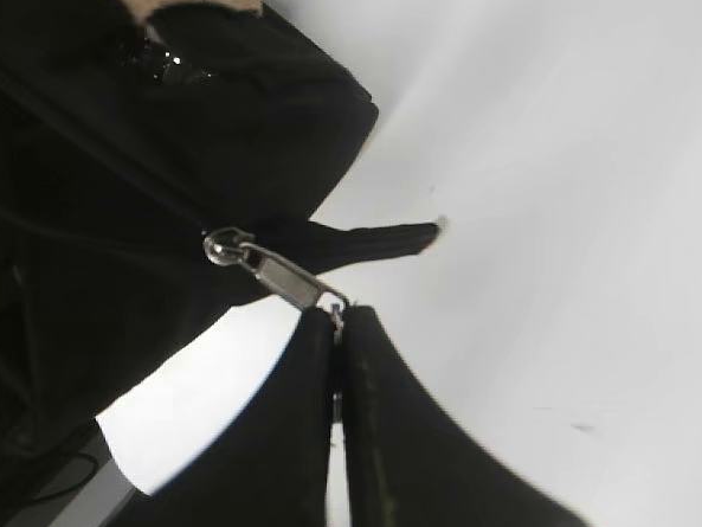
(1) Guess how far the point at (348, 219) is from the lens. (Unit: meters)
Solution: Looks like 0.346 meters.
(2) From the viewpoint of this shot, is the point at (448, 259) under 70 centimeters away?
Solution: yes
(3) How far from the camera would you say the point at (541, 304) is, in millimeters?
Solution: That's 361 millimeters.
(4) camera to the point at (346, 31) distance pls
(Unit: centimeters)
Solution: Its depth is about 32.7 centimeters.
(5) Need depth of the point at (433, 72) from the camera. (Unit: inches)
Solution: 13.2 inches, roughly.
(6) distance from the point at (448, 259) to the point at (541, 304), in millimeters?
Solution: 65 millimeters or so.
